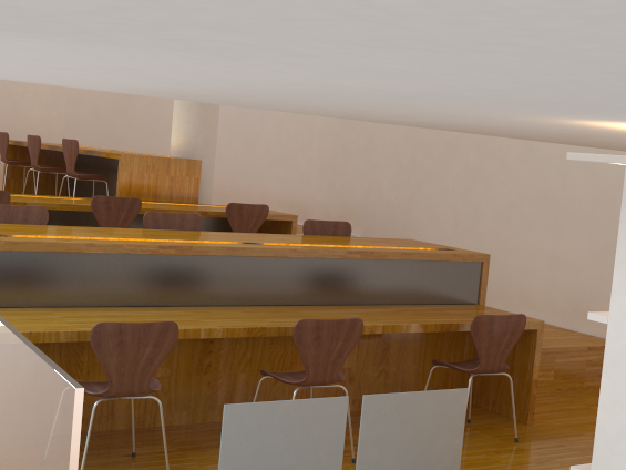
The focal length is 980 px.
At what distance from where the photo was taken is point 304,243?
18.6 ft

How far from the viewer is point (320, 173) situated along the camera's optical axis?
1009 cm

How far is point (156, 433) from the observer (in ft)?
15.7

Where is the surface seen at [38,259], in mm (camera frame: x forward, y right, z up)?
(4509, -1279, -116)

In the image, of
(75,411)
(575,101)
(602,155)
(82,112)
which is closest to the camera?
(575,101)

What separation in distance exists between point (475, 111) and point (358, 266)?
353 centimetres

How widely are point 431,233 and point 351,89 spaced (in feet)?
23.1

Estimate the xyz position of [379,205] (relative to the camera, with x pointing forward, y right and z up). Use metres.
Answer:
(9.30, 0.62, 0.28)

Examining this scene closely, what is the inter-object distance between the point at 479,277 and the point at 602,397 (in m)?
4.09

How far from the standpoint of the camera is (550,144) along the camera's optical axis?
7.63 m

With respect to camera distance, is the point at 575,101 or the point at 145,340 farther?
the point at 145,340

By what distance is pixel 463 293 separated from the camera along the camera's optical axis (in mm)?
6073

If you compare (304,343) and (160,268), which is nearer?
(304,343)

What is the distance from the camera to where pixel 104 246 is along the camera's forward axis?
15.3 feet

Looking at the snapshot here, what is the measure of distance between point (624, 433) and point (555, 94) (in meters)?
0.85

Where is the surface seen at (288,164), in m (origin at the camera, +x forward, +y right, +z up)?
(10.59, -0.27, 0.76)

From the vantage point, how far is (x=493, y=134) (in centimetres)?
332

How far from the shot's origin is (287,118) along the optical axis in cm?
1063

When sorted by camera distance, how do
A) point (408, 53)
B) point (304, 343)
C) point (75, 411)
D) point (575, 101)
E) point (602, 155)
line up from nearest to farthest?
point (408, 53)
point (575, 101)
point (602, 155)
point (75, 411)
point (304, 343)

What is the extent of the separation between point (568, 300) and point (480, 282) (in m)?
1.58

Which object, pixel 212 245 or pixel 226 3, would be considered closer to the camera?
pixel 226 3

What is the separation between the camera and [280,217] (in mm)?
8088

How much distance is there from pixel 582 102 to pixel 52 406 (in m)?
1.76
